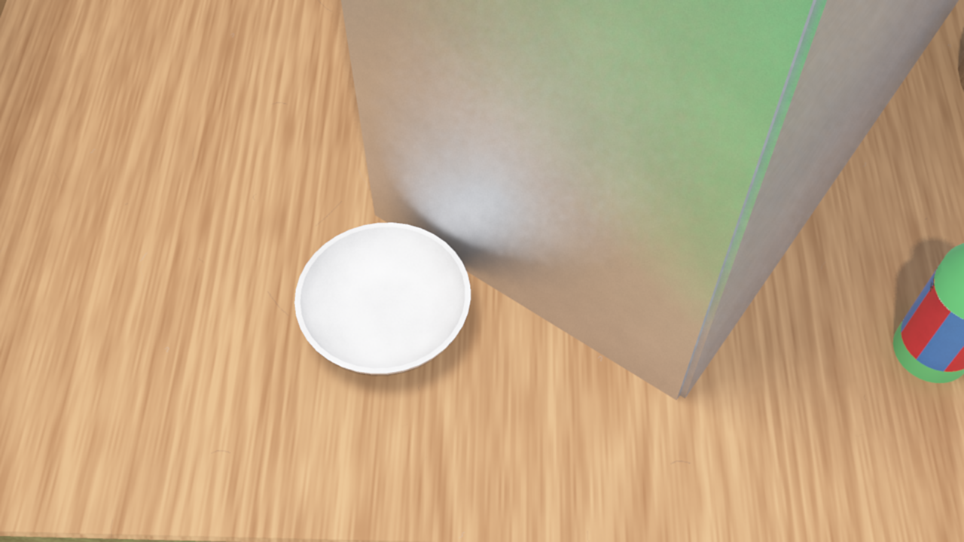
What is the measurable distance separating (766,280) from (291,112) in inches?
13.39

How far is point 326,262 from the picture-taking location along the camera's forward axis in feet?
2.147

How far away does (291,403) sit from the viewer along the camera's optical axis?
2.051 ft

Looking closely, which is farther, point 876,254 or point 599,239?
point 876,254

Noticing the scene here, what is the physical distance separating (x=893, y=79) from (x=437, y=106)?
0.323m

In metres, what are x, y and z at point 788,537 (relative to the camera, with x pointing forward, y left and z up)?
(0.581, -0.166, -0.145)

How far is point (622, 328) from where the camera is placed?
0.603 meters

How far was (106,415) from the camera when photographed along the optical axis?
0.622 meters

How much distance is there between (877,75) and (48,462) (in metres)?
0.519

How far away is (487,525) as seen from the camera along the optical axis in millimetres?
585

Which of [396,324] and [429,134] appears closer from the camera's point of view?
[429,134]

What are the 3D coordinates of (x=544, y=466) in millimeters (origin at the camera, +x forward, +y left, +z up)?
(603, -36, -110)

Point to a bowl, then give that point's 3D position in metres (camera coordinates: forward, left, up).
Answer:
(382, 298), at (0.658, 0.061, -0.017)

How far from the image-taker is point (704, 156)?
17.81 inches

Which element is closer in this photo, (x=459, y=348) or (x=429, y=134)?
(x=429, y=134)

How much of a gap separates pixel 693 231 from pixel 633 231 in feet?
0.127

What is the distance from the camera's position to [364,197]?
0.704m

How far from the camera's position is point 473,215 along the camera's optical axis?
24.22 inches
